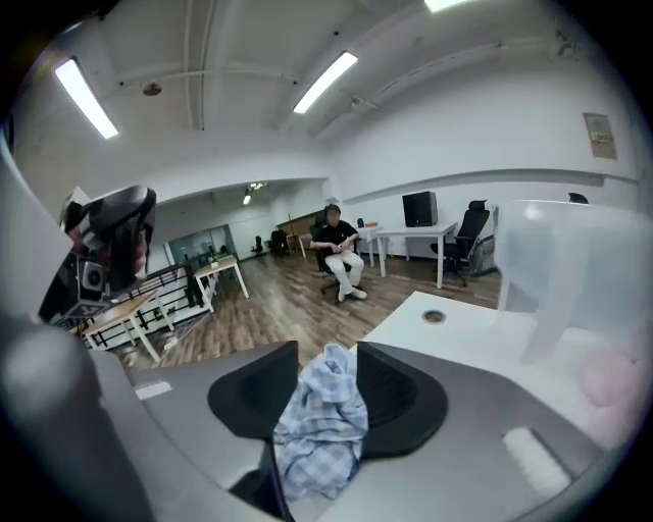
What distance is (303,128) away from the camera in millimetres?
3010

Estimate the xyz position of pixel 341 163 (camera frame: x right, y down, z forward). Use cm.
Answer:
(37.0, -250.8, 338.0)

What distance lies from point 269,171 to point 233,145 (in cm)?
92.4

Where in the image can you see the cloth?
[324,408]

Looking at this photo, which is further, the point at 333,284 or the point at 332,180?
the point at 332,180

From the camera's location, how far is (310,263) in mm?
4291

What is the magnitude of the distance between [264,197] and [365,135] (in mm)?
4903

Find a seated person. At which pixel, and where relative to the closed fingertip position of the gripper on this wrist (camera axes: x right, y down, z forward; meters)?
(342, 251), offset (0.229, -0.246, 2.005)

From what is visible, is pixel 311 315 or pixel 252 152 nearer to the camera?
pixel 311 315

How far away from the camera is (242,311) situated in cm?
231.1

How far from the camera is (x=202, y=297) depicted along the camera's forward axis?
104.37 inches

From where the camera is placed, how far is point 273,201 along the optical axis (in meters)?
6.19

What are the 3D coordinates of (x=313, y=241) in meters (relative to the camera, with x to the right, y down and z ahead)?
(-0.166, -0.320, 2.013)

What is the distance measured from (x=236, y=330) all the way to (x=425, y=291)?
2577mm

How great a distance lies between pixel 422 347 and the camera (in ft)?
0.97

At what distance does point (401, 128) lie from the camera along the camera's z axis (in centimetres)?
200.5

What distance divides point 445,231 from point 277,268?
4132mm

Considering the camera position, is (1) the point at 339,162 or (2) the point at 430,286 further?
(1) the point at 339,162

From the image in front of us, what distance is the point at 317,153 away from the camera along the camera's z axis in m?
3.35
